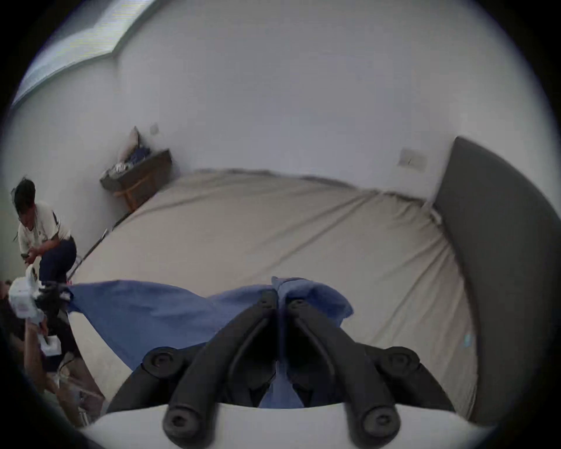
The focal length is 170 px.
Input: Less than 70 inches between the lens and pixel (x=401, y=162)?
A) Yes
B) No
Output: A
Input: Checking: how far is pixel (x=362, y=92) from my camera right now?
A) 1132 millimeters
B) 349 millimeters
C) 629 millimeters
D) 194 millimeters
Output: C
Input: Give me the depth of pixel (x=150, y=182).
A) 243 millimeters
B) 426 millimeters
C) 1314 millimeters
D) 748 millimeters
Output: C
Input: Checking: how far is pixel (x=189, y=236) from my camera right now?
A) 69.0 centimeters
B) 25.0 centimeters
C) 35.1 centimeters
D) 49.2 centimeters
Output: A
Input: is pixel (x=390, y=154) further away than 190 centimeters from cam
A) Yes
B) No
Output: B
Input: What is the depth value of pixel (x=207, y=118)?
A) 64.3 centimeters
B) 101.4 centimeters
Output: B
